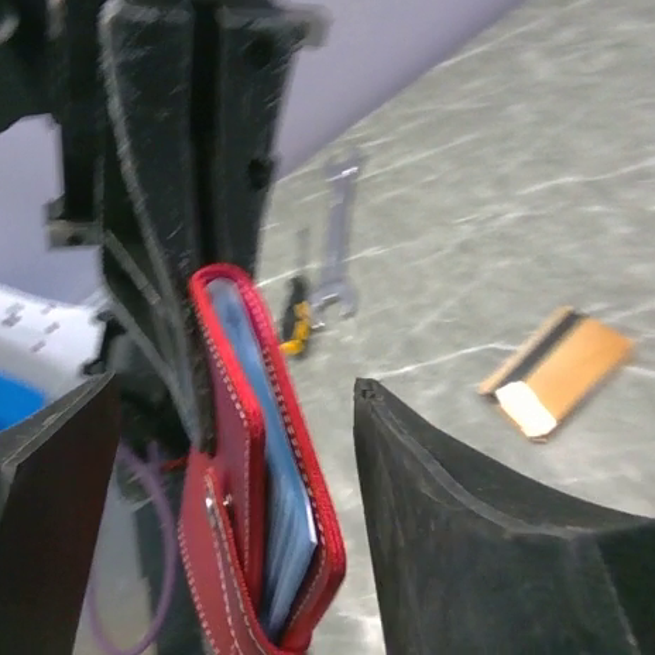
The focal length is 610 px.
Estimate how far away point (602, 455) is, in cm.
37.9
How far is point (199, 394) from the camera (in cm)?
17.5
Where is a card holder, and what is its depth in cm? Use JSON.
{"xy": [222, 576], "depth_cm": 15.8}
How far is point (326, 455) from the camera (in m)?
0.494
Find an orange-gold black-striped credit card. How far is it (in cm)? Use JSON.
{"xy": [542, 383], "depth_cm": 41.7}
